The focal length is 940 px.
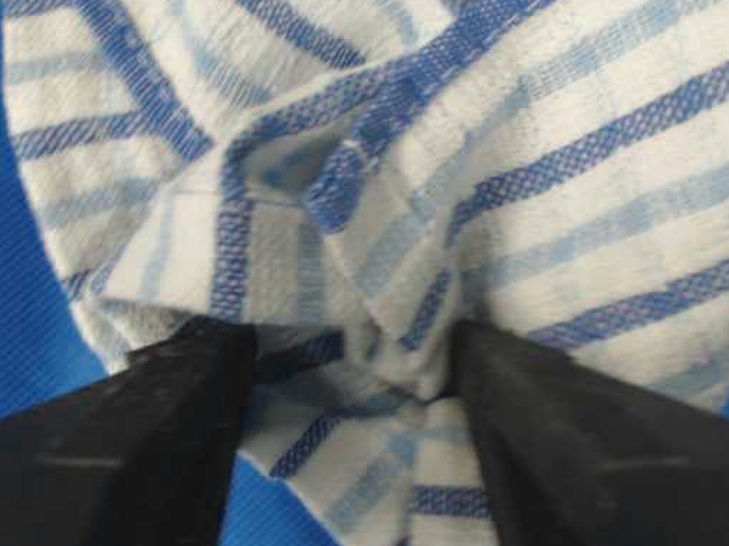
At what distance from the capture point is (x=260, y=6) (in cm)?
13.0

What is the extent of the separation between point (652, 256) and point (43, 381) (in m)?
0.10

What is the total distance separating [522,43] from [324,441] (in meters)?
0.07

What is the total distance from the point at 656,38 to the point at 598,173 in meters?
0.02

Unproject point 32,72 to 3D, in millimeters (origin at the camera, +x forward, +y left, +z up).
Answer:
(141, 50, 30)

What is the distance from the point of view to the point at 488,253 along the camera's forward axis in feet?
0.49

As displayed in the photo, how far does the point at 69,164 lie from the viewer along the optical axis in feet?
0.52

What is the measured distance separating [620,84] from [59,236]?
0.302 feet

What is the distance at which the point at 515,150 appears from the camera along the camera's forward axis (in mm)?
145

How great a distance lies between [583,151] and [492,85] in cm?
1.7

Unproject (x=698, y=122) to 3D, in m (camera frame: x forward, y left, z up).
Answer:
(0.139, -0.049, 0.022)

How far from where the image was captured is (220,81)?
0.15 meters

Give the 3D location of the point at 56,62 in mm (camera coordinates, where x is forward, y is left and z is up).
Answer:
(141, 46, 32)

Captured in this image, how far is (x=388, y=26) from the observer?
0.15 m

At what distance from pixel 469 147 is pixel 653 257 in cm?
3.2

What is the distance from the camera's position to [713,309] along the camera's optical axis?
0.14 meters

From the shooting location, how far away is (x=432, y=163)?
0.14 m

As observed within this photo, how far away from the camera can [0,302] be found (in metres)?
0.16
